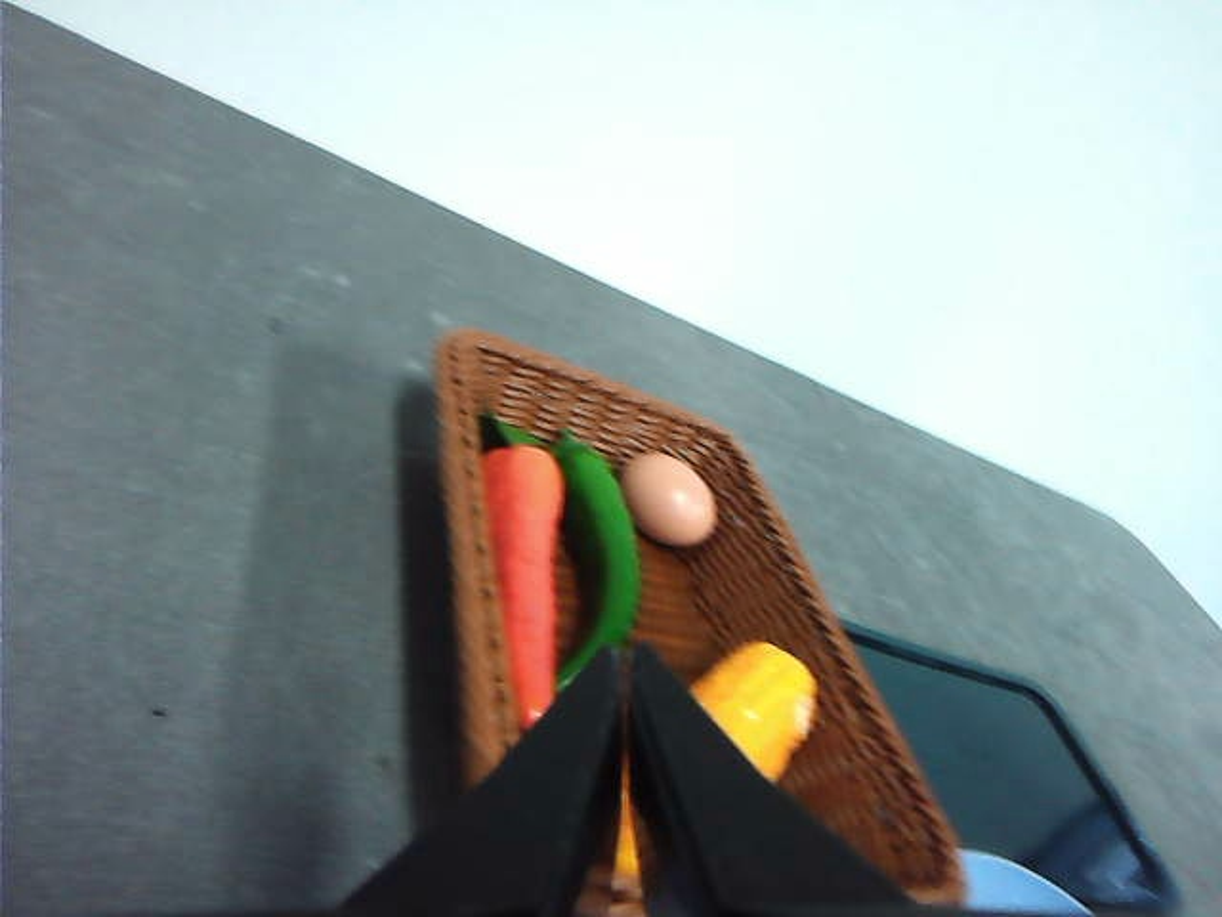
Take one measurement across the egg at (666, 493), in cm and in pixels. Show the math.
Physical span ~ 5.4 cm
Endpoints: (648, 456), (692, 545)
Span in pixels = sqrt((692 - 648)**2 + (545 - 456)**2) = 99 px
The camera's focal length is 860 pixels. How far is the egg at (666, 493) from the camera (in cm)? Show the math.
Depth = focal length * physical span / span in pixels = 860 * 5.4 / 99 = 46.9 cm
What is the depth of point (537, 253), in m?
0.775
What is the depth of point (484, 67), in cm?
68.2
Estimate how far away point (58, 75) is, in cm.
56.2
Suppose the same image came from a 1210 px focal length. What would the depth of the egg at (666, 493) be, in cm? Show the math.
Depth = focal length * physical span / span in pixels = 1210 * 5.4 / 99 = 66.0 cm
